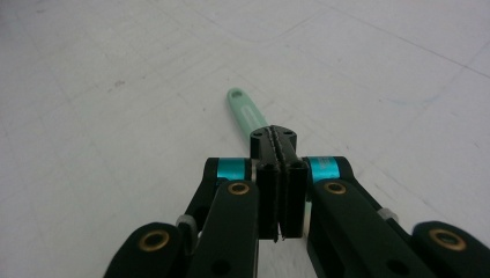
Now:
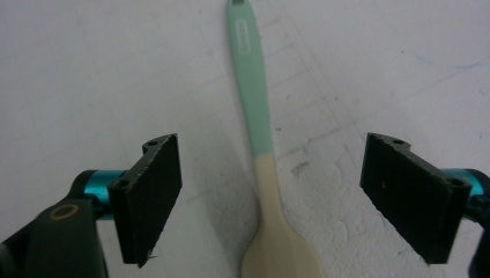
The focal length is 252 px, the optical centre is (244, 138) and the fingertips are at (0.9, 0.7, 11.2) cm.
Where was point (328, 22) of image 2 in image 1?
[313, 94]
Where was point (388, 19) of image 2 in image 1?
[357, 81]
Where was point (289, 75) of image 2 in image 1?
[300, 139]
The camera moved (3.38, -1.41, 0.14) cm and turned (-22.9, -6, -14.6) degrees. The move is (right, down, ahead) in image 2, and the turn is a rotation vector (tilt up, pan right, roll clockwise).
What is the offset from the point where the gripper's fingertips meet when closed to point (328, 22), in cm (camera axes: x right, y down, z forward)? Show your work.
In image 1: (313, 94)
Lens distortion: small
Without the rotation = (313, 94) rotated by (22.9, 6, 14.6) degrees = (381, 1)
Shift in x = 381 − 328 = 53 px
Pixels from centre = 381 − 244 = 137 px
Depth = (focal length × move right − pixels from centre × move ahead) / shift = (252 × 3.38 − 137 × 0.14) / 53 = (851.76 − 19.18) / 53 = 832.58 / 53 = 15.7 cm
Right of the camera = (x − centre x) × depth / focal length = (328 − 244) × 15.7 / 252 = 5.2 cm
Down from the camera = (y − centre y) × depth / focal length = (22 − 138) × 15.7 / 252 = -7.2 cm
From the fingertips = (right, down, depth) − fingertips = (5.2, -7.2, 15.7) − (0.9, 0.7, 11.2) = (4.3, -7.9, 4.5) cm
Between the fingers? no
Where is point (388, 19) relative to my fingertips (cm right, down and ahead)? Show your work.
In image 1: (357, 81)
Lens distortion: small
Without the rotation = (357, 81) rotated by (22.9, 6, 14.6) degrees = (442, -4)
Shift in x = 442 − 388 = 54 px
Pixels from centre = 442 − 244 = 198 px
Depth = (focal length × move right − pixels from centre × move ahead) / shift = (252 × 3.38 − 198 × 0.14) / 54 = (851.76 − 27.72) / 54 = 824.04 / 54 = 15.3 cm
Right of the camera ≈ 8.9 cm
Down from the camera ≈ -7.3 cm
From the fingertips = (right, down, depth) − fingertips = (8.9, -7.3, 15.3) − (0.9, 0.7, 11.2) = (8.0, -8.0, 4.1) cm
Between the fingers? no
